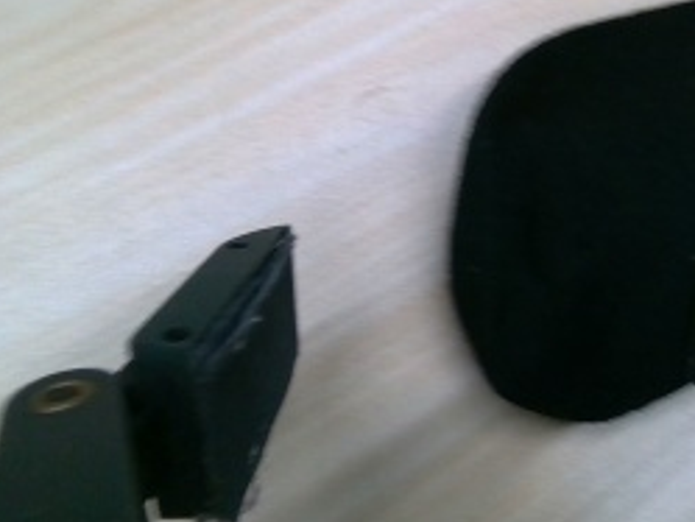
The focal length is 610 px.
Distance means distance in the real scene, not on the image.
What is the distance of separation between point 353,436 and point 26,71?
103 mm

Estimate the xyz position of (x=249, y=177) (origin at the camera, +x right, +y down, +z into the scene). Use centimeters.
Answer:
(-2.0, -1.8, 13.1)

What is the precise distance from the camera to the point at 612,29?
0.466 ft

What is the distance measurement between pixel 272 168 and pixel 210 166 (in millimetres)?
13

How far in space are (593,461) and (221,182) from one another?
9.3 cm

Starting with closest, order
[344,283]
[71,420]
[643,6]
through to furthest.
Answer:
[71,420] < [344,283] < [643,6]

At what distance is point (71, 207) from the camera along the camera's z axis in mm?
129

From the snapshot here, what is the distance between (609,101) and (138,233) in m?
0.104

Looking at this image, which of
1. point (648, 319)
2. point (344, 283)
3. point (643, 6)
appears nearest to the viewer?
point (648, 319)

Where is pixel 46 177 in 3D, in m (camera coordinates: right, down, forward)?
(-0.059, -0.017, 0.131)

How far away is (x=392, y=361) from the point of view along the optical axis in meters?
0.119

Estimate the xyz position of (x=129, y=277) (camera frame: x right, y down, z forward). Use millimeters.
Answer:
(-41, 3, 125)

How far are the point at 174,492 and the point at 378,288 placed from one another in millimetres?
60

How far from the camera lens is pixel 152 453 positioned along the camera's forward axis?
0.073m

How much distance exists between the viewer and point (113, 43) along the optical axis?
141mm

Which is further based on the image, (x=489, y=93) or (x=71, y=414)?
(x=489, y=93)

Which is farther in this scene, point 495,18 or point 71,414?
point 495,18

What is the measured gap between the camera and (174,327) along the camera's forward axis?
74 millimetres

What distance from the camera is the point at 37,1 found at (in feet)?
0.472

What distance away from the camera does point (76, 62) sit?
5.48 inches

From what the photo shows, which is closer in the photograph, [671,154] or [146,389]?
[146,389]

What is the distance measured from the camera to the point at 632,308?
0.340 ft

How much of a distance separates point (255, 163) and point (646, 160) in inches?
3.26
